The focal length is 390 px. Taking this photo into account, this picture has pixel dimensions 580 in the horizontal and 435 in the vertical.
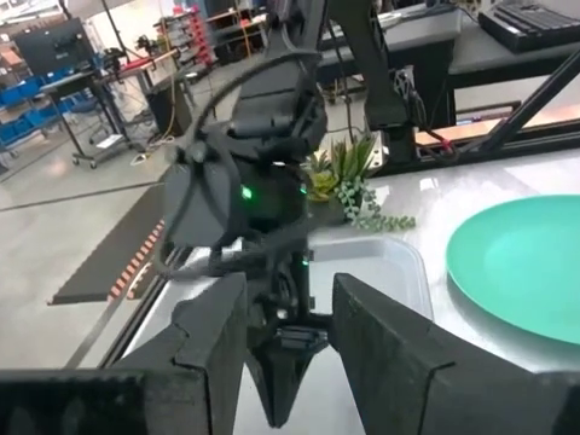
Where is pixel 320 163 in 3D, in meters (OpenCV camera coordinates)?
(0.063, -0.113, 0.838)

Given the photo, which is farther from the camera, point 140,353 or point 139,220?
point 139,220

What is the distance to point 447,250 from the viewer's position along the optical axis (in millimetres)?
625

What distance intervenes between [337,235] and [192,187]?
0.528 m

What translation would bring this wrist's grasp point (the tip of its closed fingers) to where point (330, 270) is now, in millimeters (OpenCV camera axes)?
(69, 72, 582)

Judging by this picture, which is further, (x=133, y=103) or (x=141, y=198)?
(x=133, y=103)

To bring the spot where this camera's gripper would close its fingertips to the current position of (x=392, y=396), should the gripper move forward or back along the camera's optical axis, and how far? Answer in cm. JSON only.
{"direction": "back", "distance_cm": 3.8}

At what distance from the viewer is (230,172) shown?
28.0 centimetres

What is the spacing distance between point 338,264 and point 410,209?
22.3 centimetres

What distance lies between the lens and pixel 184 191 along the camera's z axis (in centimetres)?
28.5

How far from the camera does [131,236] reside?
3288 millimetres

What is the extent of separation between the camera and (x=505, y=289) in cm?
56.0

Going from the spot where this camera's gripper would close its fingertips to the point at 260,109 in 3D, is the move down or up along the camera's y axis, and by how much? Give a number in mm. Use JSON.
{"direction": "up", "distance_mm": 114}

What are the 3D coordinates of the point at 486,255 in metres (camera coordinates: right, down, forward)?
(0.302, 0.059, 0.630)

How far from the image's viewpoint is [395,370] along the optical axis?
0.230ft

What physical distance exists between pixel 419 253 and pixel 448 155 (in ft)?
1.387

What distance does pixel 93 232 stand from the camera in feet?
11.671

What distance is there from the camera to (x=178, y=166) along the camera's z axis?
0.299 metres

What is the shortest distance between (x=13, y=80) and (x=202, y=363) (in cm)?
713.6

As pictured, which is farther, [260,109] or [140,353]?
[260,109]

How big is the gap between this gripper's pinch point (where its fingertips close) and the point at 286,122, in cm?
23.6

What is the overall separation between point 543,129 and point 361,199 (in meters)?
0.553

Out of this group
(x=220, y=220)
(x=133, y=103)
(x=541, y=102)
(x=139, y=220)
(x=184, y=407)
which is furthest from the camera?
(x=133, y=103)

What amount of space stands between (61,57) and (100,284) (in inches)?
147.90

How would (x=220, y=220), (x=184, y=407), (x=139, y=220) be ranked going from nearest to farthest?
(x=184, y=407)
(x=220, y=220)
(x=139, y=220)

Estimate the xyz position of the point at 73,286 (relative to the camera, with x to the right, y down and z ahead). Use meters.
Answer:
(-1.639, 0.526, 2.808)

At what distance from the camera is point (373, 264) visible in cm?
67.6
